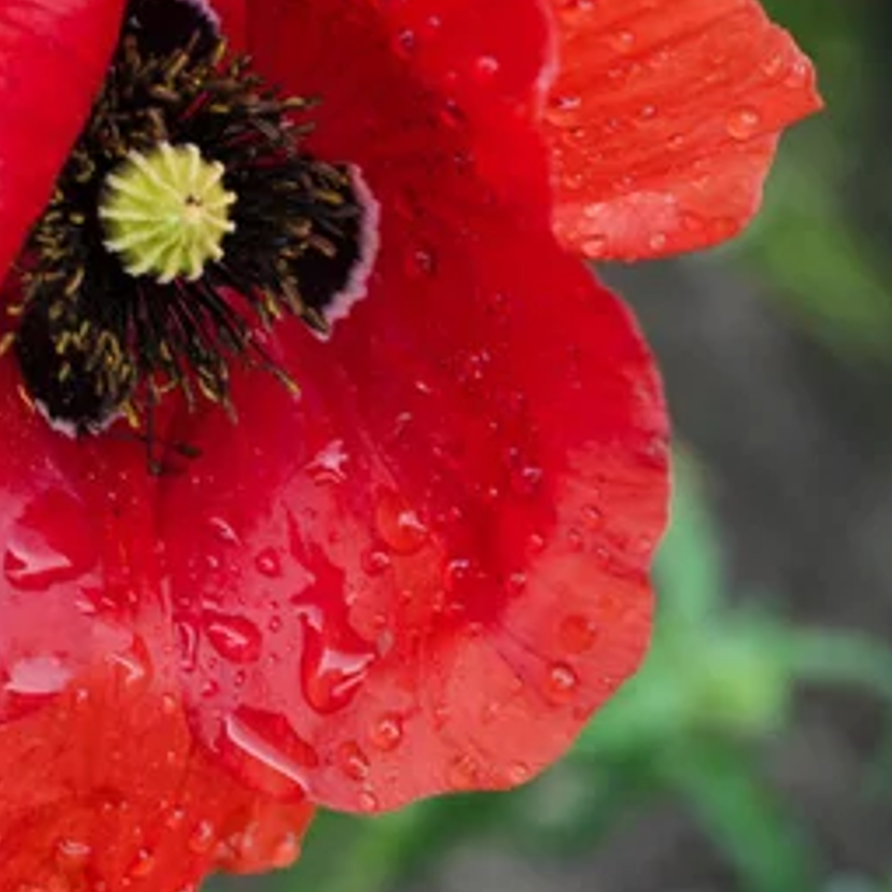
**How wide does the hand have to open to take the flower center at x=183, y=229?**
~2.5 cm.

